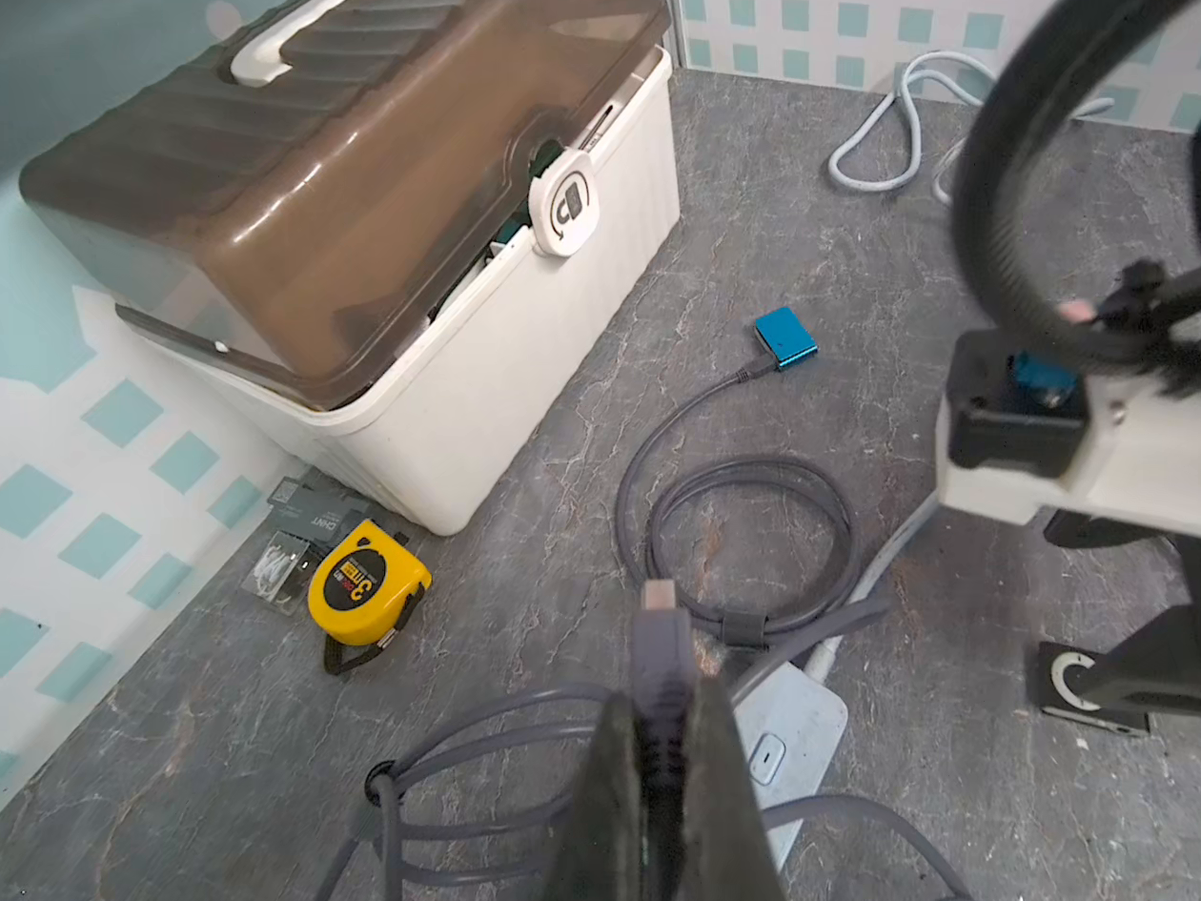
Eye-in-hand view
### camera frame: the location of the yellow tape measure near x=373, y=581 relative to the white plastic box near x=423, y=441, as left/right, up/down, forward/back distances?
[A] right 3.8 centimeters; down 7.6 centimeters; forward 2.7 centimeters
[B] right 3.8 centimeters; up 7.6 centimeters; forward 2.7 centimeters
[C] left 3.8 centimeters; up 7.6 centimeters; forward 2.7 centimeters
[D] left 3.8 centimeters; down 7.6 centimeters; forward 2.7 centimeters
[D]

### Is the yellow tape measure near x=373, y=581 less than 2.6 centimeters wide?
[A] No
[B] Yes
[A]

